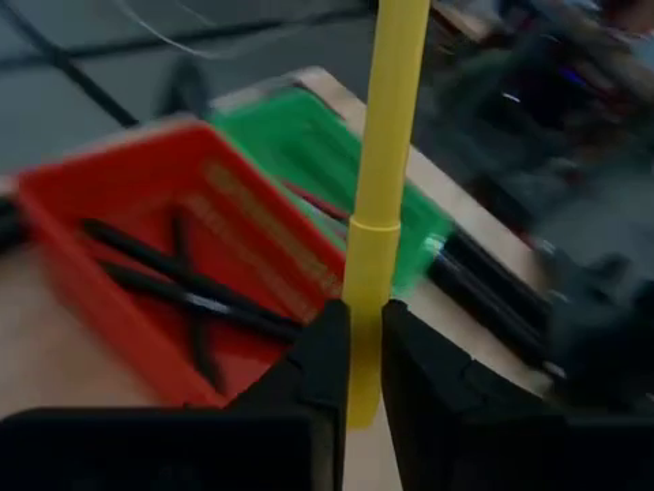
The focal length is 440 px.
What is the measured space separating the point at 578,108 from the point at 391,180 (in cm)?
303.4

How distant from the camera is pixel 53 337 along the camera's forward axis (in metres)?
0.194

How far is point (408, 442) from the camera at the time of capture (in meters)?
0.076

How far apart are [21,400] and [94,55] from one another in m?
1.815

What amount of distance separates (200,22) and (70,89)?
0.970 m

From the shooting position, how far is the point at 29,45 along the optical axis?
4.896 feet

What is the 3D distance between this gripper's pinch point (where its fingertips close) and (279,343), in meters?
0.147

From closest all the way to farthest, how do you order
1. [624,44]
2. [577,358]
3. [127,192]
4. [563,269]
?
[127,192]
[577,358]
[563,269]
[624,44]

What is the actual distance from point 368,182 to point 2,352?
177 mm

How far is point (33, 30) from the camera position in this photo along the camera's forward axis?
1550 millimetres

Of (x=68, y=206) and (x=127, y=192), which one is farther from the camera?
(x=127, y=192)

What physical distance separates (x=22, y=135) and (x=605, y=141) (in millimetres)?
2411

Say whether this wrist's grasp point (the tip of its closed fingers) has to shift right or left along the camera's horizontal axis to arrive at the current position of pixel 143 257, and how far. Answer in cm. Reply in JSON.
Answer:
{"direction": "left", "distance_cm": 10.1}

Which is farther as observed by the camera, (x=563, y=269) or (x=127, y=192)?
(x=563, y=269)

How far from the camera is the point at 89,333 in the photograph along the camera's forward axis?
0.203 meters

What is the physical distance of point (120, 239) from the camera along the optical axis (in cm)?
21.5

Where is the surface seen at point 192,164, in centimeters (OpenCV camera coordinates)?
(-7.8, -4.7, 25.6)

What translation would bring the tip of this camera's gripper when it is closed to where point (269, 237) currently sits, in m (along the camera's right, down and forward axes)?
(-0.044, -0.024, 0.149)

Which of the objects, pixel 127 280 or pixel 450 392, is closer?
pixel 450 392

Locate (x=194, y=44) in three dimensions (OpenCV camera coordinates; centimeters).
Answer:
(-61.8, -93.4, 204.7)

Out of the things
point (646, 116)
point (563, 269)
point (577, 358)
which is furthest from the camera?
point (646, 116)

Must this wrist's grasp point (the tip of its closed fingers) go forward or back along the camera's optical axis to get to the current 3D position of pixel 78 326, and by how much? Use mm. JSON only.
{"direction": "forward", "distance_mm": 93}

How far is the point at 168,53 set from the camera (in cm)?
189.9

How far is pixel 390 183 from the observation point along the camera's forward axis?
93 mm

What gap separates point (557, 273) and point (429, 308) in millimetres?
186

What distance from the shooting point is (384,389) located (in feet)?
0.298

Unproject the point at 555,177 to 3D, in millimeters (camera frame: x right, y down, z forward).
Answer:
(1152, -340, 2219)
